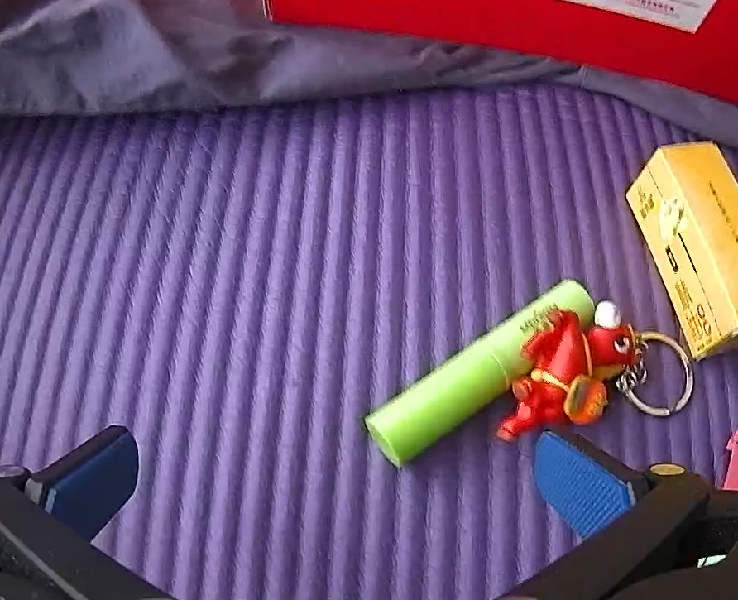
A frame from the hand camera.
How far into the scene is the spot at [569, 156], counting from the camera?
234 millimeters
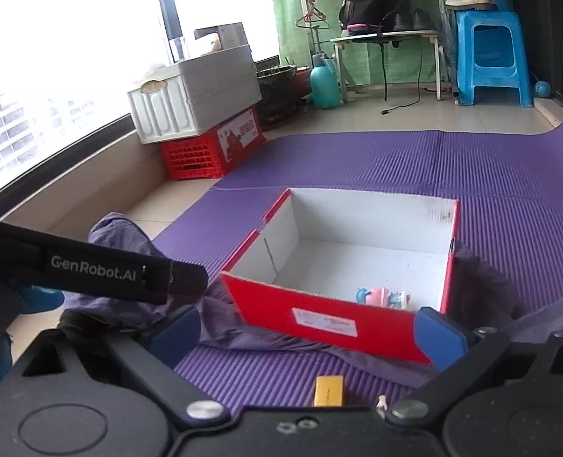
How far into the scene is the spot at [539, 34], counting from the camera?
1097 millimeters
